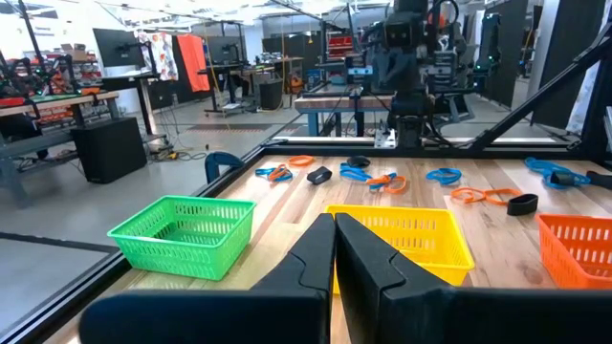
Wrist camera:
object width the green basket seen at x=198, y=247 = 159 mm
the orange basket seen at x=575, y=235 observed depth = 323 mm
true distance the orange basket seen at x=575, y=235 to the green basket seen at x=198, y=247 = 404 mm
